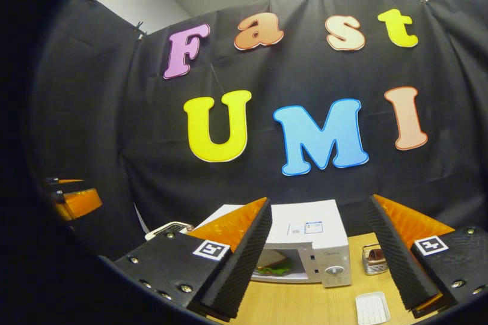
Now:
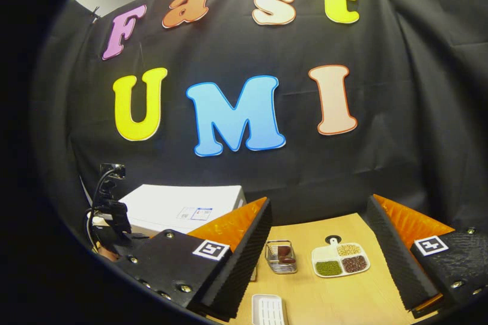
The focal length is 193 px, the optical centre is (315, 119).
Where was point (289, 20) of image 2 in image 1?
[360, 45]
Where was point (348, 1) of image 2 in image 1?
[406, 25]
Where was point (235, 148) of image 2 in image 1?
[322, 166]
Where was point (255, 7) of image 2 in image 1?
[328, 33]
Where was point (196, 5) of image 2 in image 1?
[269, 28]
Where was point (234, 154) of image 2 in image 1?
[321, 171]
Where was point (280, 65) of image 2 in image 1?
[359, 88]
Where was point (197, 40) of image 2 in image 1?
[277, 64]
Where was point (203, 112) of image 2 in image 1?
[291, 134]
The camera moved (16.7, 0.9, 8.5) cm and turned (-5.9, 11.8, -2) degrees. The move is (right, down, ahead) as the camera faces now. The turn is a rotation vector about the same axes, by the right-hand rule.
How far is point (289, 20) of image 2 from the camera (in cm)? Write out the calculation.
In image 1: (360, 45)
Lens distortion: too large to triangulate
Estimated depth ≈ 70.9 cm
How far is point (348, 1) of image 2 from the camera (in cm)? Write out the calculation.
In image 1: (406, 25)
Lens distortion: too large to triangulate
Estimated depth ≈ 77.9 cm
